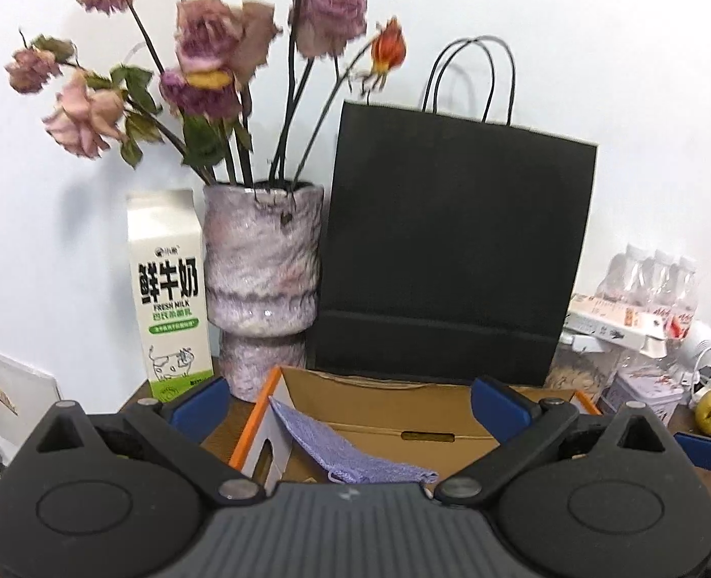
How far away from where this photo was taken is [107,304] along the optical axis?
1.676 ft

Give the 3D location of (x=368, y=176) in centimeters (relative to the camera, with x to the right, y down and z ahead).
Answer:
(1.2, -10.1, 33.1)

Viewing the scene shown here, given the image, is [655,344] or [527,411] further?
[655,344]

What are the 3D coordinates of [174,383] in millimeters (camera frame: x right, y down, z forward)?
(-188, 99, 355)

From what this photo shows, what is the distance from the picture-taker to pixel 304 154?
428 millimetres

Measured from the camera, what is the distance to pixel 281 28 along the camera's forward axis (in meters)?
0.234

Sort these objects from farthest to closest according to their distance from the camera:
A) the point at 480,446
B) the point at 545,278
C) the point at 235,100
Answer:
the point at 480,446 → the point at 545,278 → the point at 235,100

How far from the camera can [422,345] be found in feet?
1.225

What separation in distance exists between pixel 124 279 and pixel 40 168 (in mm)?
261

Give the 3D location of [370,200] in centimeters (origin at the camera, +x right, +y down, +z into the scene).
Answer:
(1.4, -8.0, 33.7)

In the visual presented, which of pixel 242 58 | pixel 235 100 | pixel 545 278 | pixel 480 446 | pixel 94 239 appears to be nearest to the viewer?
pixel 242 58

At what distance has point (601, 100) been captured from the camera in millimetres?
374

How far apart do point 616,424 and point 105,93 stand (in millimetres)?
351

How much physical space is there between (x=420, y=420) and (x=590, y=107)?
1.441 ft

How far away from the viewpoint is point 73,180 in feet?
1.471

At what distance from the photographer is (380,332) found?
373mm

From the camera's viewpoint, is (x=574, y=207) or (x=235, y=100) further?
(x=574, y=207)

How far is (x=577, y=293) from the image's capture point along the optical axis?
1.530 feet

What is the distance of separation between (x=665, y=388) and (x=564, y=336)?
204 mm

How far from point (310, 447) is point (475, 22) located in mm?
488

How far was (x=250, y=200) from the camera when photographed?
322 millimetres

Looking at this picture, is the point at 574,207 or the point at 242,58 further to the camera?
the point at 574,207

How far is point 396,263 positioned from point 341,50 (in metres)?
0.195
